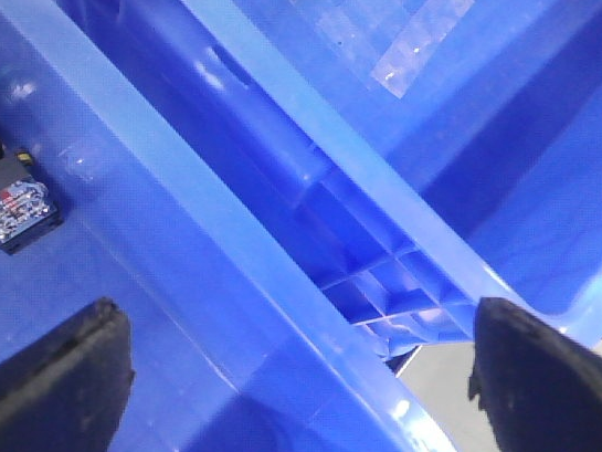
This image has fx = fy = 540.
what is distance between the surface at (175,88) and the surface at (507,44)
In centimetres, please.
Best guess: 32.1cm.
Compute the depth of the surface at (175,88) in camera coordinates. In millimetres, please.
Close to 225mm.
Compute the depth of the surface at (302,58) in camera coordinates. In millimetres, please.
The depth is 384mm.
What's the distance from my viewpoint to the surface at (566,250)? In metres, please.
It's roughly 0.247m from the lens.
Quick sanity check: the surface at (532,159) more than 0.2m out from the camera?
Yes
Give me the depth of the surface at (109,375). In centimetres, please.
9.7cm.
